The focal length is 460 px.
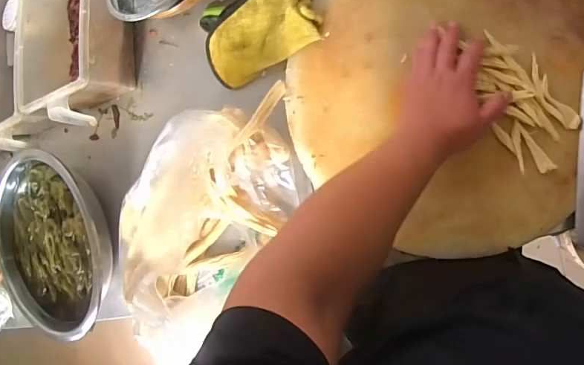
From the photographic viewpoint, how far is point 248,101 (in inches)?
25.34

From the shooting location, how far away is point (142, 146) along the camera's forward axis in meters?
0.682

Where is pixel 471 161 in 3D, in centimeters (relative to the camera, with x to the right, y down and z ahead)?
(21.5, -2.6, 51.9)

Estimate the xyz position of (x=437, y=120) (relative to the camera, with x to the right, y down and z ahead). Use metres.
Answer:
(0.146, -0.063, 0.442)

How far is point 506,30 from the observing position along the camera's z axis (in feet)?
1.623

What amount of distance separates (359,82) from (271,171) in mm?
157

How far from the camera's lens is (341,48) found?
1.836 feet

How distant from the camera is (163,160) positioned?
55.4 centimetres

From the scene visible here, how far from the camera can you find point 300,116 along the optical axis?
57.8 cm

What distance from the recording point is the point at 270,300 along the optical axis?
0.966 feet

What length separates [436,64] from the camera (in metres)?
0.491

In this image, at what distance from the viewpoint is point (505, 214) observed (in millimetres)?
509

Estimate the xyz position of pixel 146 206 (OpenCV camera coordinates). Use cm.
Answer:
(-20.6, 3.2, 60.9)
